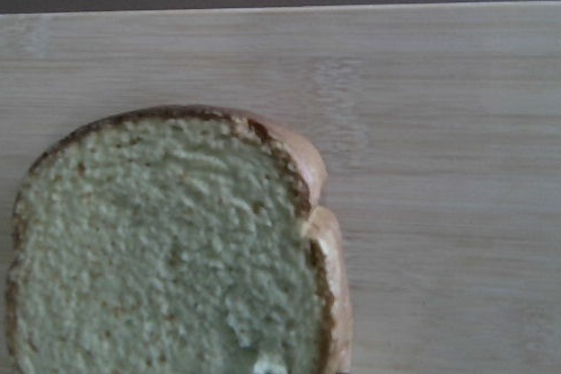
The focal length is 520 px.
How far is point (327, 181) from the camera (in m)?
0.17
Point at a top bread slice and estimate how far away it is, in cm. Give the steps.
Pixel: (178, 268)
Opposite edges: (15, 250), (341, 250)
Apparent size = 341 - 15 = 326 px
Real size ≈ 9.7 cm
Depth = focal length × real size / apparent size = 520 × 9.7 / 326 = 15.5 cm
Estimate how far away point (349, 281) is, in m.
0.17
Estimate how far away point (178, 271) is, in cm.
14.8
